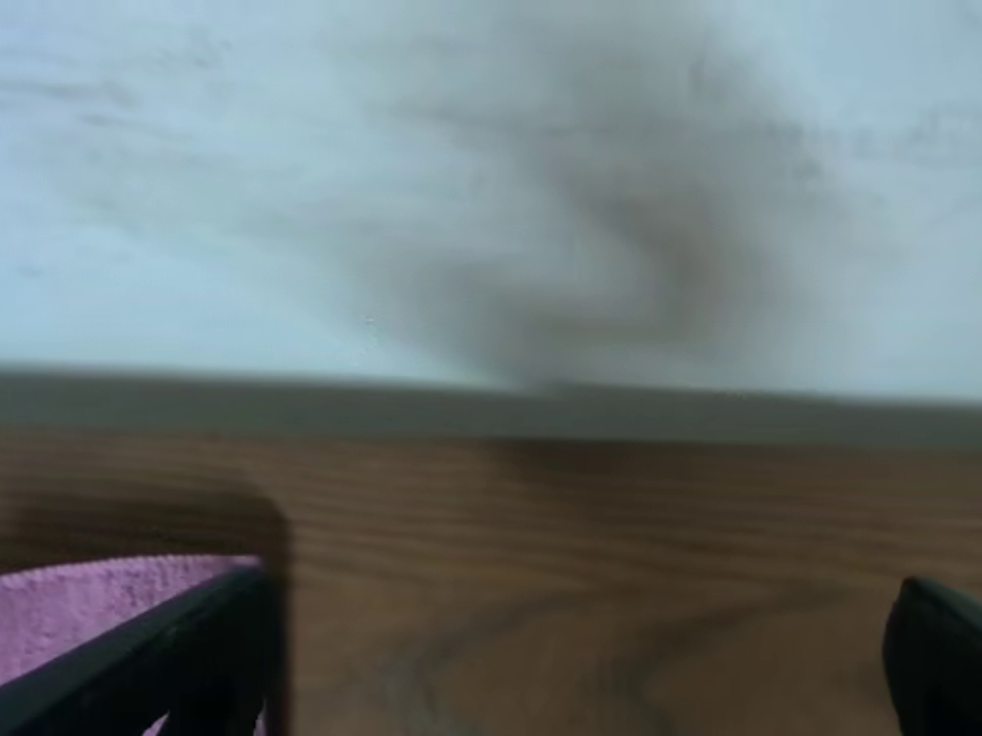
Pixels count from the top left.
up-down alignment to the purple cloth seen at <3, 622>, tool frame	down: 3.7 inches
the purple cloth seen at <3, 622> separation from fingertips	8.8 inches
